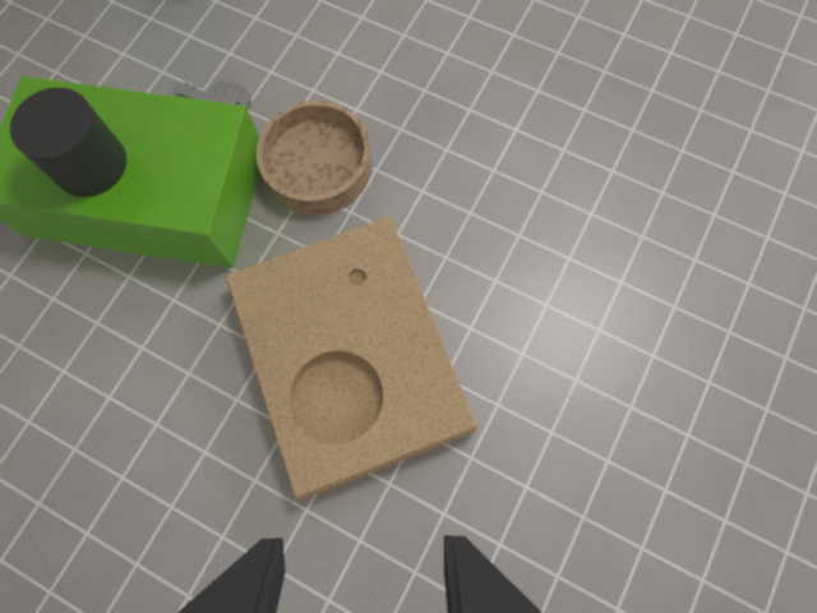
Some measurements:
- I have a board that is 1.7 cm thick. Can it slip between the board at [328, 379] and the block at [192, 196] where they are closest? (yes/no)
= no
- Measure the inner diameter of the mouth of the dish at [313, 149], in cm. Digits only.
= 5.0
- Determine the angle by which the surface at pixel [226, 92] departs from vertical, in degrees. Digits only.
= 90
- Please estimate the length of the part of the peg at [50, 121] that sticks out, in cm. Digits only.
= 3.3
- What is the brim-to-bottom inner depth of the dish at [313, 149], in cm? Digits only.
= 1.2
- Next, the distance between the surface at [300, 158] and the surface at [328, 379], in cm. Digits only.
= 11.5
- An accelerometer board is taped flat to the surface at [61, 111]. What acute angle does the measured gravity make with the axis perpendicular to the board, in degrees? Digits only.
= 0
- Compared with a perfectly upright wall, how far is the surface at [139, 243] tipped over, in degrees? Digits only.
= 0
